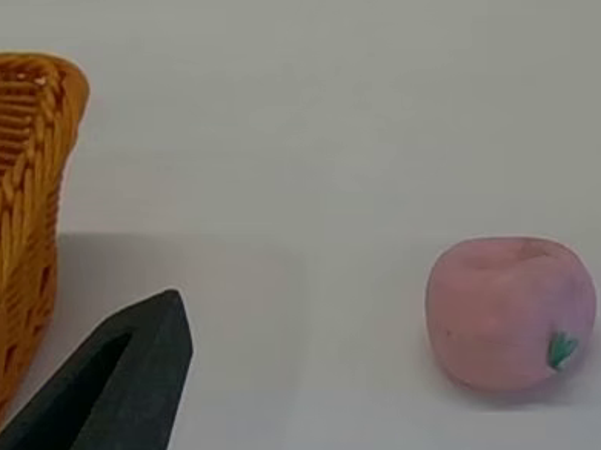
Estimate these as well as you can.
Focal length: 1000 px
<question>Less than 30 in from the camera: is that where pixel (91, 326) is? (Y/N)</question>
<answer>Y</answer>
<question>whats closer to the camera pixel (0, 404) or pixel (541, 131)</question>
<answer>pixel (0, 404)</answer>
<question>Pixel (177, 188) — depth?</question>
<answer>about 20.5 in</answer>
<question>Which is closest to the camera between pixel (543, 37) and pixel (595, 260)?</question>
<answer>pixel (595, 260)</answer>
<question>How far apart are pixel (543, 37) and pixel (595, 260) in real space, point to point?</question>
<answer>about 8.1 in</answer>
